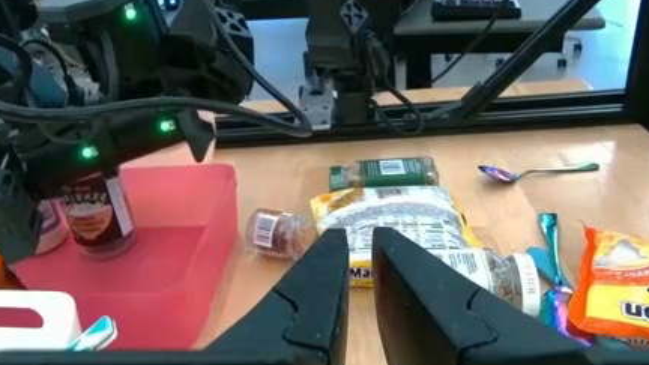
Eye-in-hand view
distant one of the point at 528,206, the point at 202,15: The point at 528,206
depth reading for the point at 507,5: 0.84 m
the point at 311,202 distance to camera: 0.49 m
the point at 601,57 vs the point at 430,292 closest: The point at 430,292
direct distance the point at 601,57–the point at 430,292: 3.49 m
